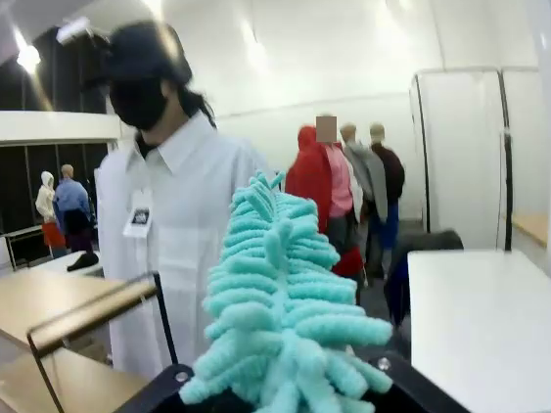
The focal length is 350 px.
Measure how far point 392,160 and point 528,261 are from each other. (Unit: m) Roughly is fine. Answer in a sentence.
The real-world distance between point 392,160 and point 528,261 is approximately 2.1 m.
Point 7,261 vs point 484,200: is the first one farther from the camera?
Yes.
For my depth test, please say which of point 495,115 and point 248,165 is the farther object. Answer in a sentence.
Of point 495,115 and point 248,165, the one with the larger depth is point 495,115.
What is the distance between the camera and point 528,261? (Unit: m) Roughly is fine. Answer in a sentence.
Relative to the camera, point 528,261 sits at a depth of 1.3 m.
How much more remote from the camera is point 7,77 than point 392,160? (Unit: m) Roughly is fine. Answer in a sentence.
Seen from the camera, point 7,77 lies further off than point 392,160 by about 1.6 m.
